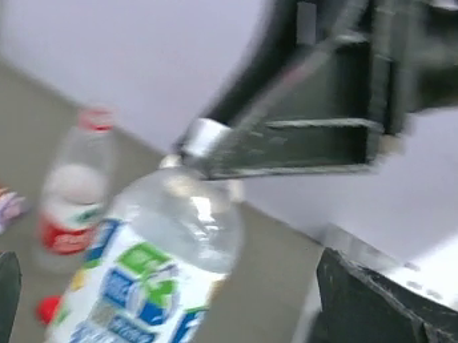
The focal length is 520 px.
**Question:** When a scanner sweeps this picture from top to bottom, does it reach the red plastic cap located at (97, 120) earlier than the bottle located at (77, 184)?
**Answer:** yes

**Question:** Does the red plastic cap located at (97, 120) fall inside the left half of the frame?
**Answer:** yes

